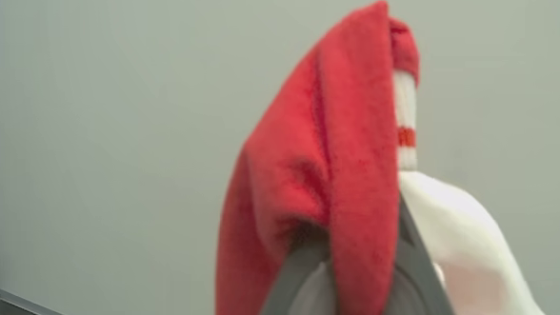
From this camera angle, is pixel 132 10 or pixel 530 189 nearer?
pixel 530 189

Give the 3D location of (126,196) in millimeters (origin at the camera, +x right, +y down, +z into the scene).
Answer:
(-221, 56, 714)

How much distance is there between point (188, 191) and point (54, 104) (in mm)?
235

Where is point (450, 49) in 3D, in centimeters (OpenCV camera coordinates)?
(19.6, -12.4, 51.0)

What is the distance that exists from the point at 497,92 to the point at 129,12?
47.7 centimetres

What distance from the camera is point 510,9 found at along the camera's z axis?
0.476m

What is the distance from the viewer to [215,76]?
61.6 cm

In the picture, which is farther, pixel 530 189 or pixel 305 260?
pixel 530 189

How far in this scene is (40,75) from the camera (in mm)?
705

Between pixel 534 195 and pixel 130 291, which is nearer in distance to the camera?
pixel 534 195

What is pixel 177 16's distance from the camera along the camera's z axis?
0.608 meters

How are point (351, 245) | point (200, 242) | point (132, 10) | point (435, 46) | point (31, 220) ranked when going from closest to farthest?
point (351, 245), point (435, 46), point (132, 10), point (200, 242), point (31, 220)

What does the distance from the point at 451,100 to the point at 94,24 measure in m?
0.480

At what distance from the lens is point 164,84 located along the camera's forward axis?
2.113 ft

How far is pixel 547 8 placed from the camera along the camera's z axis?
1.524 ft

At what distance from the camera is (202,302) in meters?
0.718

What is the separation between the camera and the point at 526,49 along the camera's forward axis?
48.4 cm

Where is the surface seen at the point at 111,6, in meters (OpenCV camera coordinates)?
(-0.220, -0.200, 0.635)

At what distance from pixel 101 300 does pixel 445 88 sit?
0.619 metres

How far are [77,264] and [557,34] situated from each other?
0.753m

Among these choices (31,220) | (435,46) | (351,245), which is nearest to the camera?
(351,245)

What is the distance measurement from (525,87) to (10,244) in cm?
80.9

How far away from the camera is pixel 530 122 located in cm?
50.4
